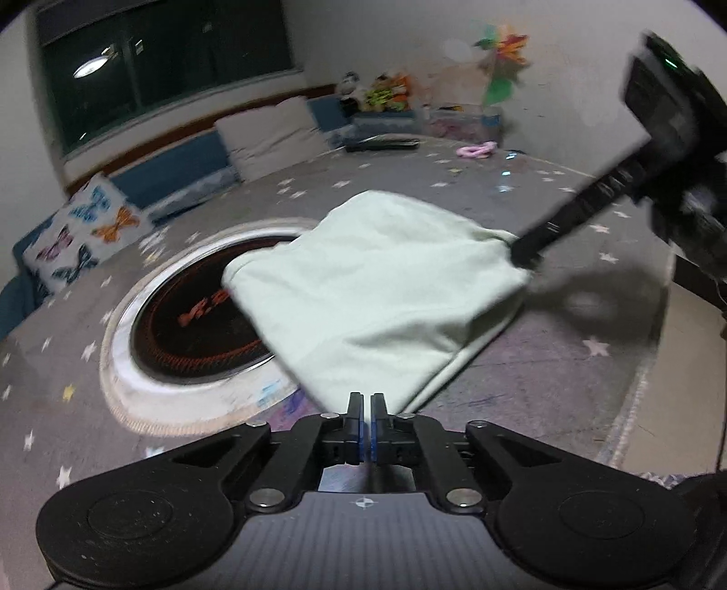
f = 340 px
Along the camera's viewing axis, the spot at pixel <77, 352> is twenty-eight centimetres out.
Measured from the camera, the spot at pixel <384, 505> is six centimetres away.
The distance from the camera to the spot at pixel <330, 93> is two hundred seventeen centimetres.
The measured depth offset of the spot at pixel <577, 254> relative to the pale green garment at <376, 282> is five centimetres.
